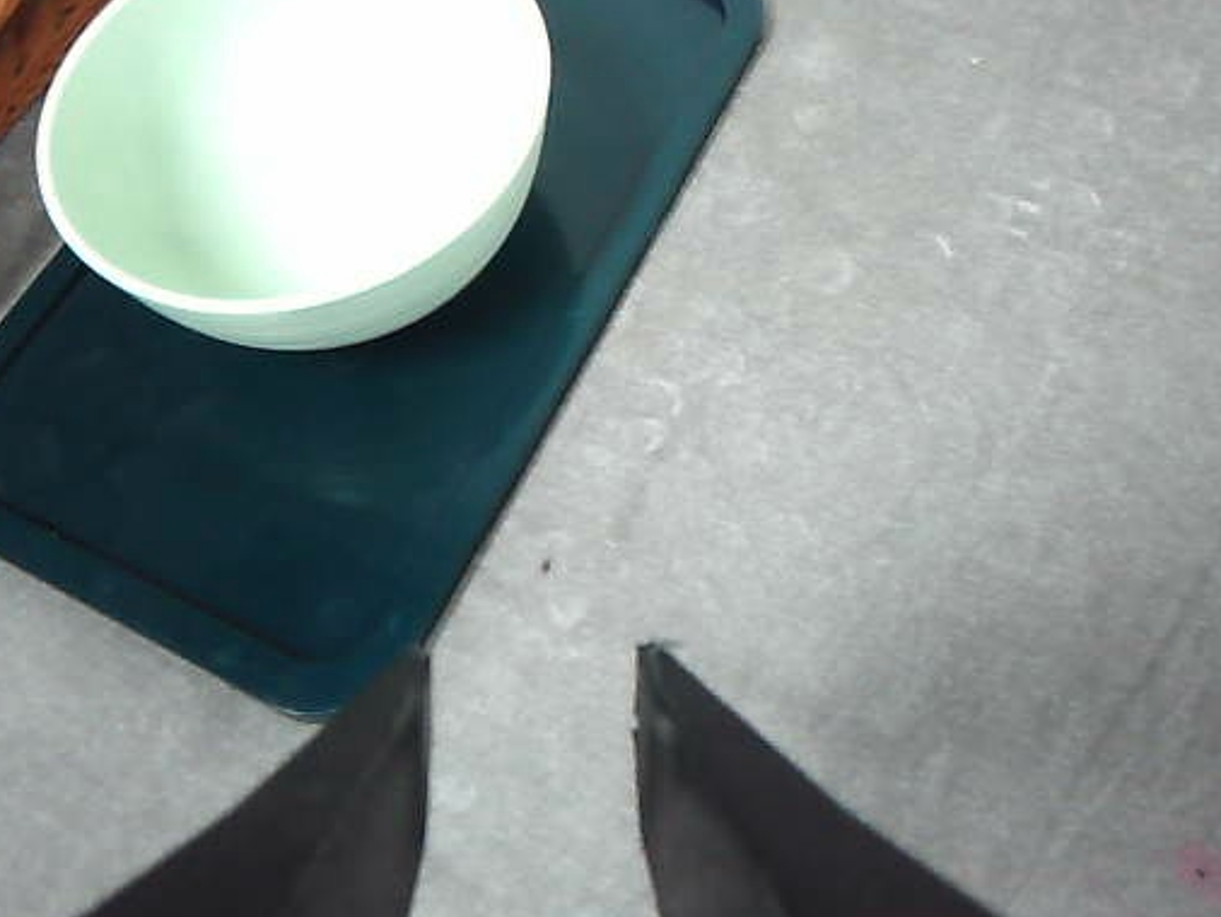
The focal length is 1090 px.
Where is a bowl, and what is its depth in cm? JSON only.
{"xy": [293, 129], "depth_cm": 32.8}
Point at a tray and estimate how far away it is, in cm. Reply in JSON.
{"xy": [281, 515], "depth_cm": 29.2}
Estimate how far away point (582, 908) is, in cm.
24.5
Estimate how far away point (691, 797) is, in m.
0.09
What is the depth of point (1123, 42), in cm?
33.4
